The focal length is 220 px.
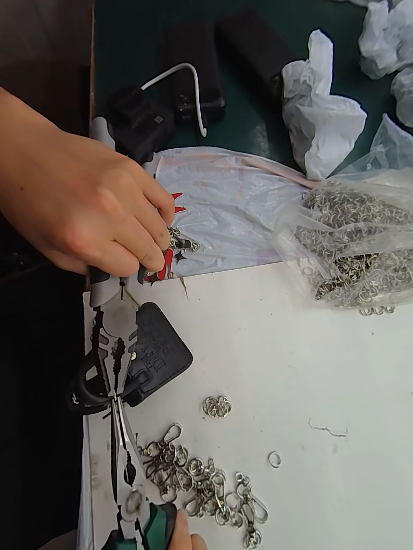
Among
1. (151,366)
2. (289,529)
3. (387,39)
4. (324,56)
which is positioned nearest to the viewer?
(151,366)

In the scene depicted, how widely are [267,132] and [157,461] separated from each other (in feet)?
1.48

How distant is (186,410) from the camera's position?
0.23 m

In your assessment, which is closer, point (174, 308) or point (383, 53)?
point (174, 308)

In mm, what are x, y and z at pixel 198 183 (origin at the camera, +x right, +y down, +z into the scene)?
(-10, -122, 286)

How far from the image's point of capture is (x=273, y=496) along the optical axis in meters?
0.22

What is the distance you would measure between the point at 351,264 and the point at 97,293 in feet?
0.86

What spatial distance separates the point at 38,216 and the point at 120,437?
144 millimetres

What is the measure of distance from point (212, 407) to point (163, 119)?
0.34 metres

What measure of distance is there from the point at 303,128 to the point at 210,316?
0.27 metres

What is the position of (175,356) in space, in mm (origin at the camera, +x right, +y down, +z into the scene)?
(-29, 75, 201)

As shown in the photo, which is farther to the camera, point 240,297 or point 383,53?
point 383,53

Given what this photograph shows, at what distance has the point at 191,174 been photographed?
0.952 ft

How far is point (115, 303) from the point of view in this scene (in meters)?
0.15

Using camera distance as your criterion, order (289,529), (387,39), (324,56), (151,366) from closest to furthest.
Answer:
(151,366), (289,529), (324,56), (387,39)

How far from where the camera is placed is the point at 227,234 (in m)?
0.27

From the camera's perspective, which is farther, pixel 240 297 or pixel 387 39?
pixel 387 39

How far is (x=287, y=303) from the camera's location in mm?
257

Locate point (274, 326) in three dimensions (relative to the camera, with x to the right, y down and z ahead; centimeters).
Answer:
(7.9, 6.0, 25.1)

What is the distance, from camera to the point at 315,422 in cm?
23.2

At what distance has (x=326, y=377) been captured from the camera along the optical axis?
0.787 ft

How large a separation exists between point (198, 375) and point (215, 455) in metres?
0.08

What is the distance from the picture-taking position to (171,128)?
28.4cm
